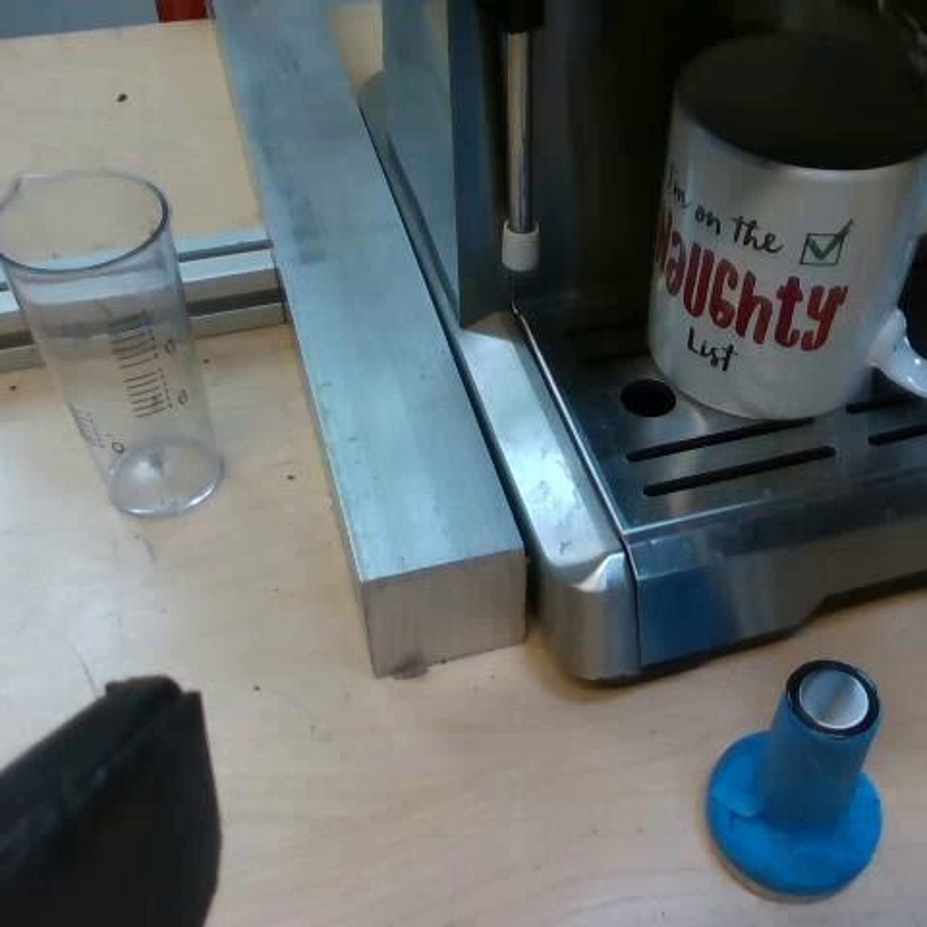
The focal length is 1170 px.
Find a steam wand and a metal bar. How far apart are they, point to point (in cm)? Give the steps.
Steam wand: at (514, 145), depth ≈ 36.7 cm
Metal bar: at (354, 346), depth ≈ 41.4 cm
Gap in the image plane ≈ 8.2 cm
Depth gap = 41.4 - 36.7 = 4.7 cm
Straight-line distance = √(gap in the image plane² + depth gap²) = √(8.2² + 4.7²) = 9.5 cm
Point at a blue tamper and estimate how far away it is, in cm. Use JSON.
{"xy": [802, 783], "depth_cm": 31.1}
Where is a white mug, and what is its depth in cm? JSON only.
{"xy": [810, 261], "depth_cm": 33.5}
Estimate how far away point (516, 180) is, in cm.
37.6
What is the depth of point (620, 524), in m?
0.352
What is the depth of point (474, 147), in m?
0.374
